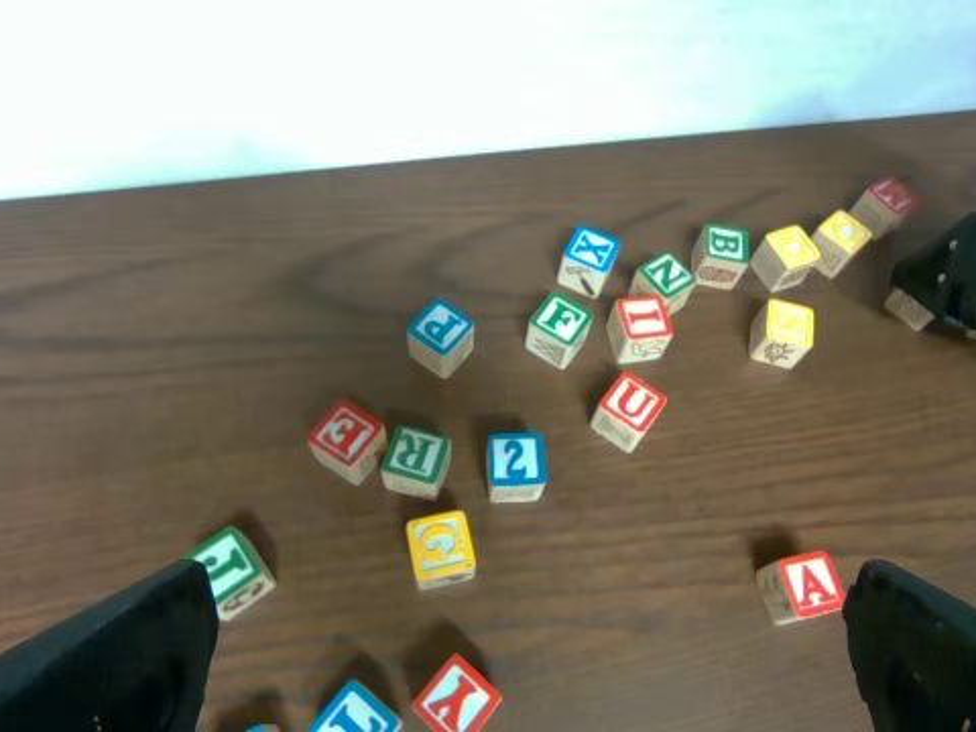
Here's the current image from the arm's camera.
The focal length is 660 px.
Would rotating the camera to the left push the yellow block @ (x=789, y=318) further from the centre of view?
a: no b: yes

b: yes

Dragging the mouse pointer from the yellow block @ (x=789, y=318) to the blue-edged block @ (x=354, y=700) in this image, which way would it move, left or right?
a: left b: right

a: left

